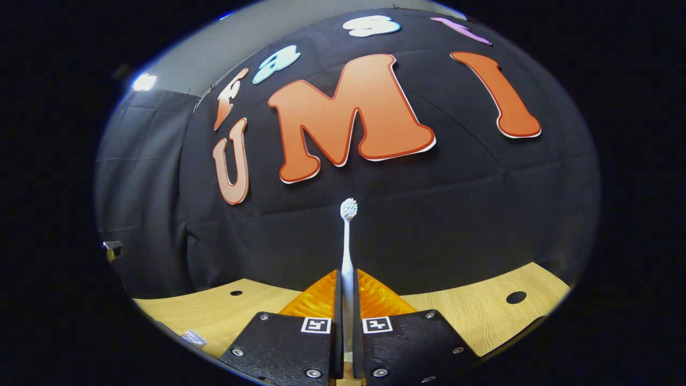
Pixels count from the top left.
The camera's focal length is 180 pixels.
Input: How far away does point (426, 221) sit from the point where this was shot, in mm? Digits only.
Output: 285
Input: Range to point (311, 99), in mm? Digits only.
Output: 334
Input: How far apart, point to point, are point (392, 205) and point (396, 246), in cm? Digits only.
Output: 9.4
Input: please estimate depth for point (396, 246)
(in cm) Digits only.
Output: 31.2
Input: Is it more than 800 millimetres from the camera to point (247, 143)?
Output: no
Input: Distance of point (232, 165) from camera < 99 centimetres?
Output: yes
